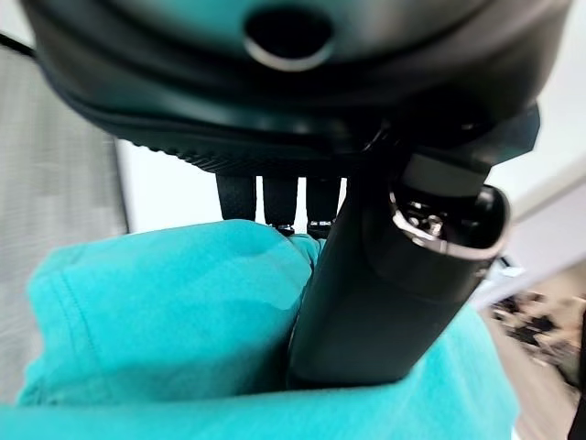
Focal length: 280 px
> I'd like the distance from the camera to point (360, 350). Spell it out.
Seventy millimetres
> I'd like the distance from the camera to point (365, 419). Spell it out.
Sixty-nine millimetres
> I'd like the distance from the camera to point (411, 200). Spell it out.
Sixty millimetres
> I'd like the distance from the camera to point (93, 376). Spell it out.
Seventy-one millimetres
> I'd like the distance from the camera to point (321, 48). Spell it out.
Forty-five millimetres
> I'd like the distance from the camera to point (255, 407). Spell it out.
Seventy-one millimetres
> For the log: distance between point (360, 350) and point (93, 376)? Spell it out.
Sixty-nine millimetres
> Q: distance between point (347, 346) and point (365, 419)? Spell it out.
Nineteen millimetres
